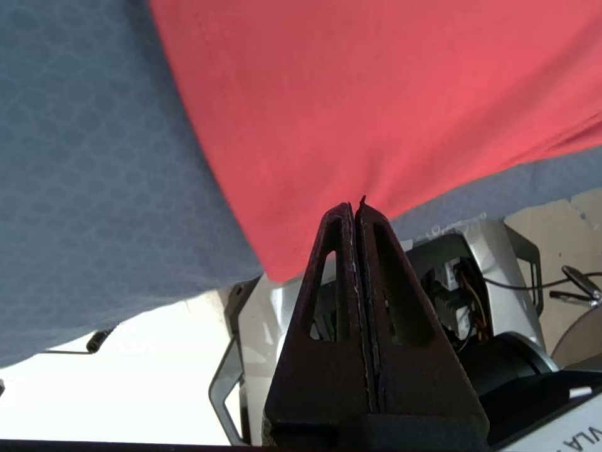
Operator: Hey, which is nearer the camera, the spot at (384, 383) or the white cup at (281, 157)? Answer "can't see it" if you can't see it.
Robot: can't see it
